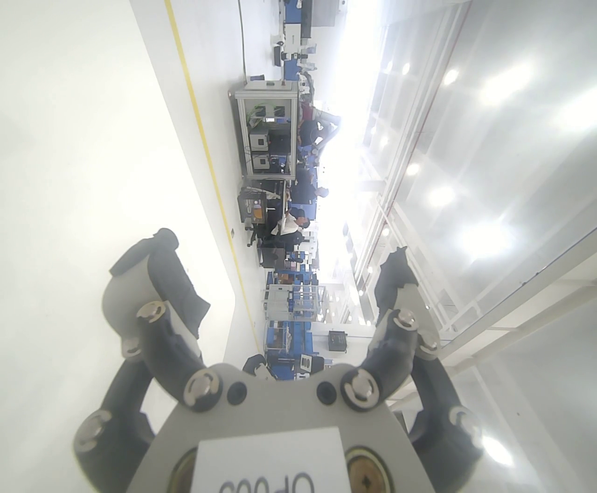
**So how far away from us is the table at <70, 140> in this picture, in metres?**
0.244 m.

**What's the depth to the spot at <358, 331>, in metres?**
The camera is 5.841 m from the spot at <358, 331>.

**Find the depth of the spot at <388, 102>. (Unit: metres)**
About 5.716 m.

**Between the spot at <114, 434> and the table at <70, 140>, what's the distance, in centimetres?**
They're about 32.6 cm apart.

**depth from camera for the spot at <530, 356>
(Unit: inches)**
Close to 143.9 in.

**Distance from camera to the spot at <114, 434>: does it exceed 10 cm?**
no

